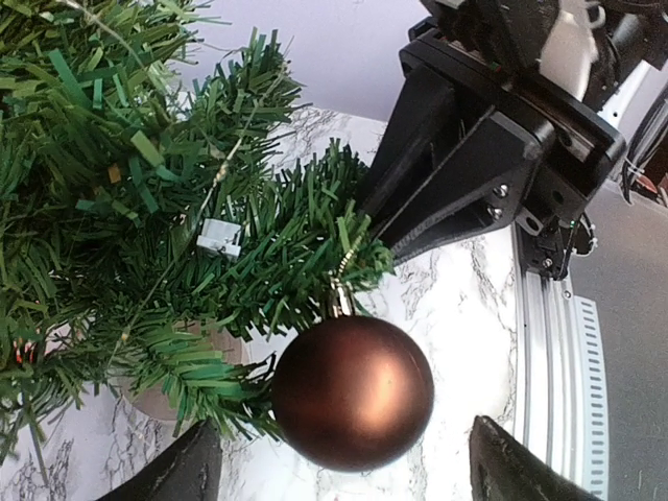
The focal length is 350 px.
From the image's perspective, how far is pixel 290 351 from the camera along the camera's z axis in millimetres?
96

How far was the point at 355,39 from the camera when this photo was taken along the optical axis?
0.504 meters

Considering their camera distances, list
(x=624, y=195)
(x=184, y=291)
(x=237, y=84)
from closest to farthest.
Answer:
(x=237, y=84)
(x=184, y=291)
(x=624, y=195)

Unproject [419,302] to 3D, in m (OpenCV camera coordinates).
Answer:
(0.078, 0.045, 0.345)

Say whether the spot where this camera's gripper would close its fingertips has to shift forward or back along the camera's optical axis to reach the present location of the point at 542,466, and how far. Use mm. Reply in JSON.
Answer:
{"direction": "back", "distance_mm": 32}

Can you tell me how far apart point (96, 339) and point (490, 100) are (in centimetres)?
17.0

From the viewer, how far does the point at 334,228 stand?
0.131 m

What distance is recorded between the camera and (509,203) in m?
0.128

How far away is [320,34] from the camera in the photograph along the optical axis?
1.676 feet

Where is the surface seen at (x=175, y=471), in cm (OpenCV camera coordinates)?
(-3.9, 5.0, 6.6)

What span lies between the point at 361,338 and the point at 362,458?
0.034m

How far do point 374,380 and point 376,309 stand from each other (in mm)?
252

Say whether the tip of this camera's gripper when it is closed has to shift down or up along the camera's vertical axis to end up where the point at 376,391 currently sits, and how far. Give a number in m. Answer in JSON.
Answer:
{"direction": "up", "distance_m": 0.019}

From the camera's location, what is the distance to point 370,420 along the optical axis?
0.275ft

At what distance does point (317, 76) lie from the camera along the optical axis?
57.0 centimetres

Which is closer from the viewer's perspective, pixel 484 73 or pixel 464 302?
pixel 484 73

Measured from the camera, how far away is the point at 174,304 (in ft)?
0.454

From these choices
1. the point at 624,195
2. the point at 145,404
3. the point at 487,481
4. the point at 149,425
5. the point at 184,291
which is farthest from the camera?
the point at 624,195

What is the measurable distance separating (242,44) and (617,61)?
0.614 m

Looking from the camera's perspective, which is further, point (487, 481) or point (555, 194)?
point (555, 194)

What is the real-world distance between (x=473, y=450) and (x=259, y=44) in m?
0.147

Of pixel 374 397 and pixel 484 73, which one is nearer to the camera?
pixel 374 397

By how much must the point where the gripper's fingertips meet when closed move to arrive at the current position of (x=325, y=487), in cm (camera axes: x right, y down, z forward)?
(-1.3, 12.8, 14.3)

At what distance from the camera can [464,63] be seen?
113 mm

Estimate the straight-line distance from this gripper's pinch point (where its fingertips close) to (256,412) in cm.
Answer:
3.7

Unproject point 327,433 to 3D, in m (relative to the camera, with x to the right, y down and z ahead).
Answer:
(-0.004, 0.046, 0.084)

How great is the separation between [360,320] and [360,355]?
1.2cm
